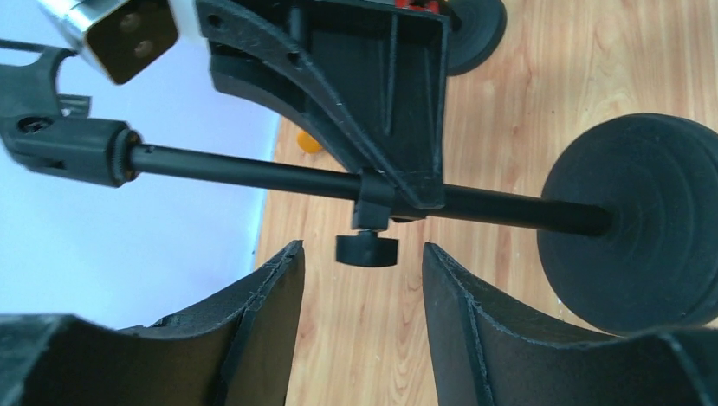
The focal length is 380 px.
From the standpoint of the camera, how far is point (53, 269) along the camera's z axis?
1.580 feet

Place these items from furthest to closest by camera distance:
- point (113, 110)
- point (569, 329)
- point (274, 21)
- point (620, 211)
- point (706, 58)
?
point (113, 110), point (706, 58), point (620, 211), point (274, 21), point (569, 329)

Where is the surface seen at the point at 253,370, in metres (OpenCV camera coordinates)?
(-0.022, 0.034, 0.076)

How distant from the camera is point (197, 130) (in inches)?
24.41

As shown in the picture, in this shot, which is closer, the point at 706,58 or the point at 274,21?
the point at 274,21

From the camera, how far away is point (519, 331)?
67mm

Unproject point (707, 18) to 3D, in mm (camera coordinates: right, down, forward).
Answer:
(291, -154, 305)

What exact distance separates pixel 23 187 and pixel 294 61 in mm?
499

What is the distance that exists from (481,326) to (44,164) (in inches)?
6.46

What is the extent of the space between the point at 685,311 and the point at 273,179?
0.183 m

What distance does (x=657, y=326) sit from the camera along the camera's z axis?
0.535ft

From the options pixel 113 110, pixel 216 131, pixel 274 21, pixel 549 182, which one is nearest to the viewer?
pixel 274 21

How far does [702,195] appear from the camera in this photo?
0.153m

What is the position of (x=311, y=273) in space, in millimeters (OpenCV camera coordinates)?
(-70, 104, 557)

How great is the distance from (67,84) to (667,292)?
0.650 m

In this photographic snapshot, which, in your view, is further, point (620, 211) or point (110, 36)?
point (620, 211)

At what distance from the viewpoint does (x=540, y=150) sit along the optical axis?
373 mm

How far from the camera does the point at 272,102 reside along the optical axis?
0.606 ft

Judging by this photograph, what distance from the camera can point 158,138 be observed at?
0.577 m

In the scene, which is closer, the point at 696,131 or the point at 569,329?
the point at 569,329

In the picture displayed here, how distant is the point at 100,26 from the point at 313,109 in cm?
9.0

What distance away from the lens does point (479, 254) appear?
0.391 metres

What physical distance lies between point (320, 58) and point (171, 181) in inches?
20.22
